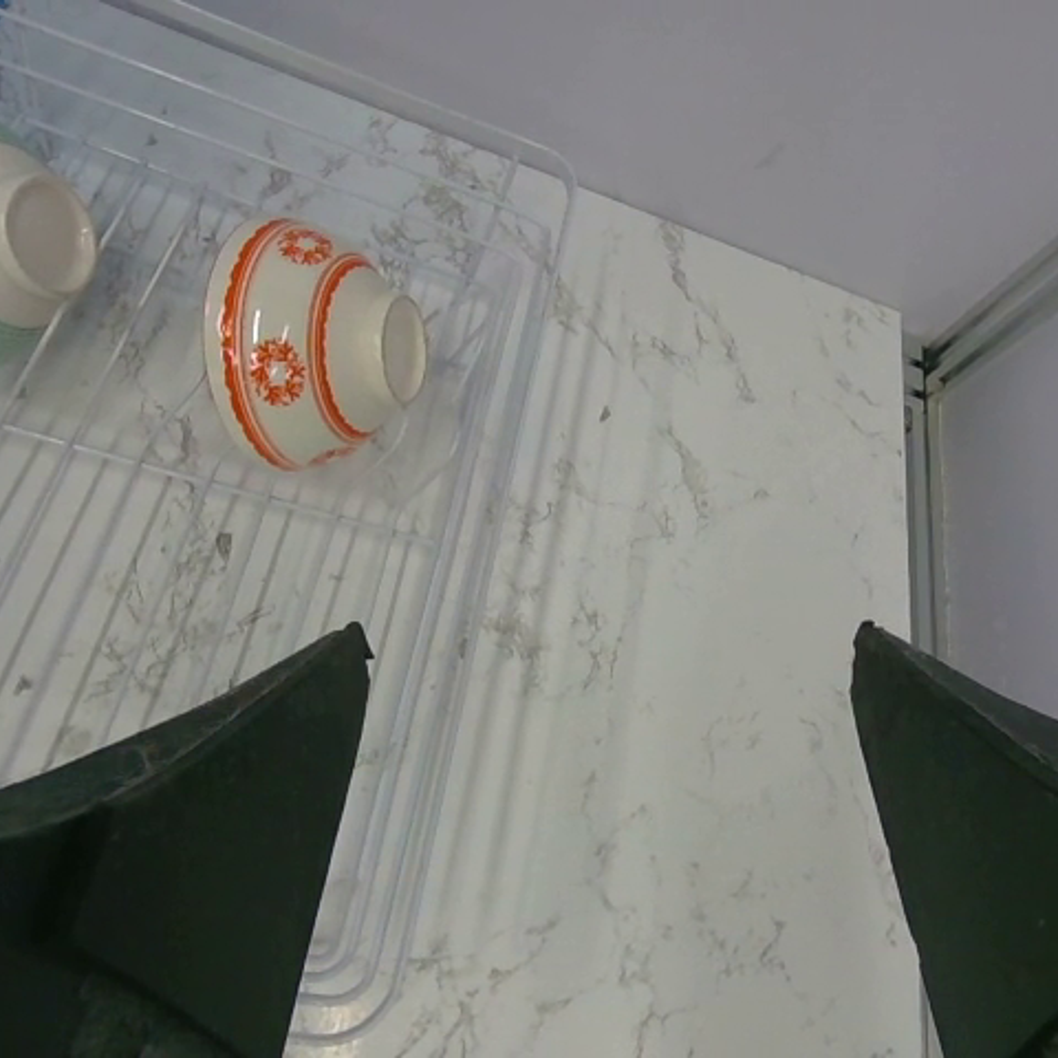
- the patterned bowl located at (316,351) aperture needed: 0.090 metres
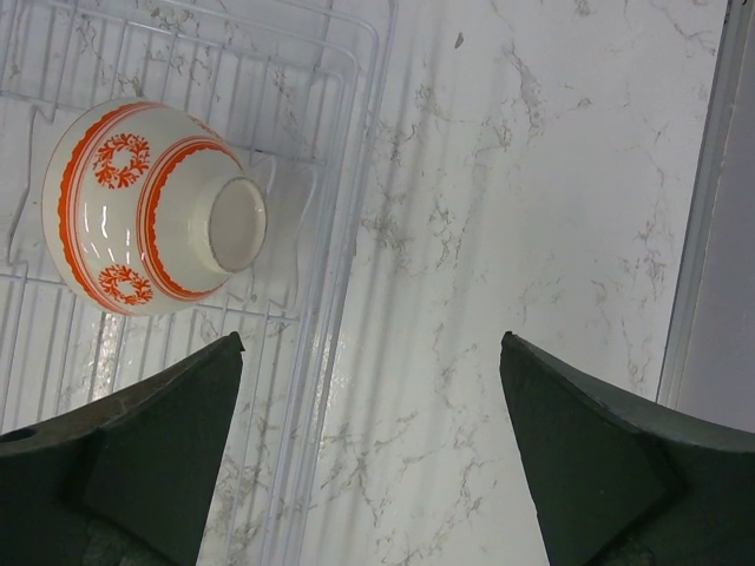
- the white bowl aperture needed: 0.096 metres
